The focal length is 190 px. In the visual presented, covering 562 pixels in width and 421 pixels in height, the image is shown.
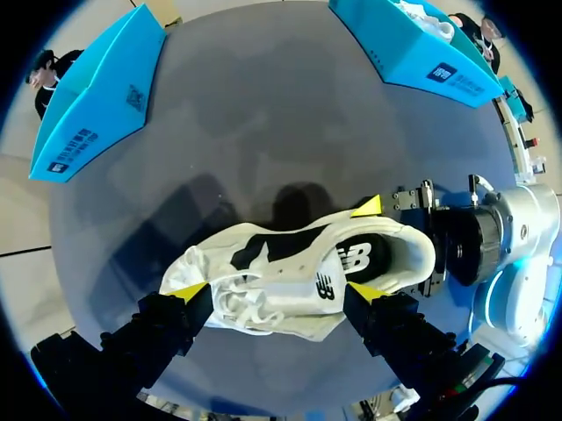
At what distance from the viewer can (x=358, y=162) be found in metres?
0.222

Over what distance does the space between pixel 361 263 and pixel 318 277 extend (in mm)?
82

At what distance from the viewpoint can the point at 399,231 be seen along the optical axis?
0.132 m

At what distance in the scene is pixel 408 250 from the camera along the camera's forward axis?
0.133 m

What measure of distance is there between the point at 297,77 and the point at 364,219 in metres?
0.226

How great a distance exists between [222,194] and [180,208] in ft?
0.212

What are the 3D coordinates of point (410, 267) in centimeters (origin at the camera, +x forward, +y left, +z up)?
(12.9, -11.6, -4.6)

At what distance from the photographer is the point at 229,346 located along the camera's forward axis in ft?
0.748

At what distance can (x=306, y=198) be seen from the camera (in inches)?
8.81

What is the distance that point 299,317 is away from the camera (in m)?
0.135

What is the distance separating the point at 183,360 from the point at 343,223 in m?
0.361

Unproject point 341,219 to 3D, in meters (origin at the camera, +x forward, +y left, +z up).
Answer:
(0.215, -0.074, -0.006)

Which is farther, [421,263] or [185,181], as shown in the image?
[185,181]

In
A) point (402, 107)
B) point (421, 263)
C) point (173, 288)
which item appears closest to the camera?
point (421, 263)

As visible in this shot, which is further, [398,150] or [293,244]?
[398,150]

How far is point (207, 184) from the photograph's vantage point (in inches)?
8.87

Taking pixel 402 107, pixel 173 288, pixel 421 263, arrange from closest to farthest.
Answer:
1. pixel 421 263
2. pixel 173 288
3. pixel 402 107

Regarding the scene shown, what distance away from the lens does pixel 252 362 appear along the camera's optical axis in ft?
0.748

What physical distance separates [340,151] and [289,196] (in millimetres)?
90

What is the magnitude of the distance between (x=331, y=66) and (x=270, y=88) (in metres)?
0.112

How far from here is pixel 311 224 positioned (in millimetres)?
224

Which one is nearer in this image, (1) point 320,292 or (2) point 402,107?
(1) point 320,292

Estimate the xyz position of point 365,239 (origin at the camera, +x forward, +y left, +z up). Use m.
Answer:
(0.188, -0.095, -0.028)
